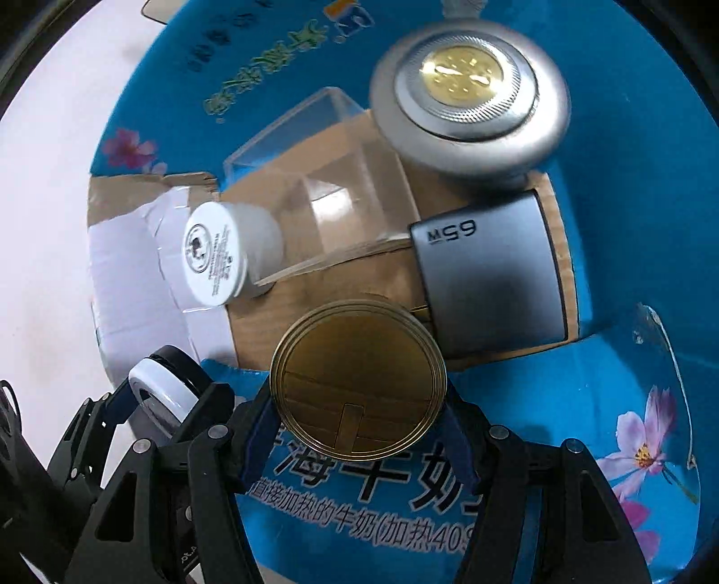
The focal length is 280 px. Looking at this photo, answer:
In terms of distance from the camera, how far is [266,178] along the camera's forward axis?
6.48 inches

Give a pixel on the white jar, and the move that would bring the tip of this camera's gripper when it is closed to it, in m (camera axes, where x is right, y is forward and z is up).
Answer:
(213, 253), offset (-0.087, 0.016, 0.068)

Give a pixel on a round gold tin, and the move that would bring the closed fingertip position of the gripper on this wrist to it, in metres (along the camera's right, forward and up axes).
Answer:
(358, 382), offset (-0.001, -0.037, 0.010)

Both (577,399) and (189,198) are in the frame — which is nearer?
(577,399)

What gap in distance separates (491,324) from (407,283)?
0.054 metres

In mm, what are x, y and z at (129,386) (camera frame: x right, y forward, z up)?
(-146, 126, -52)

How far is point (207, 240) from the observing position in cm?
14.7

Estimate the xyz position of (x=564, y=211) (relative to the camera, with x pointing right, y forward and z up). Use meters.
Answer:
(0.093, 0.092, 0.042)

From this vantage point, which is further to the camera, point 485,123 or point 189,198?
point 189,198

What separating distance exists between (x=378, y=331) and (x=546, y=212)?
0.306ft

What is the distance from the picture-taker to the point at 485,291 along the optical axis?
9.0cm

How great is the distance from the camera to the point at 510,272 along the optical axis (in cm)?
8.4

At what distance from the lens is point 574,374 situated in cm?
8.6

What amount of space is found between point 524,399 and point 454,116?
109 mm

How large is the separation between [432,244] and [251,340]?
15.0cm

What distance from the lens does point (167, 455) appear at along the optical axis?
2.42 inches

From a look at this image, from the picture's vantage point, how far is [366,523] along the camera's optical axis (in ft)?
0.280

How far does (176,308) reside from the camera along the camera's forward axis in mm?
190

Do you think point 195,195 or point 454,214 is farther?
point 195,195
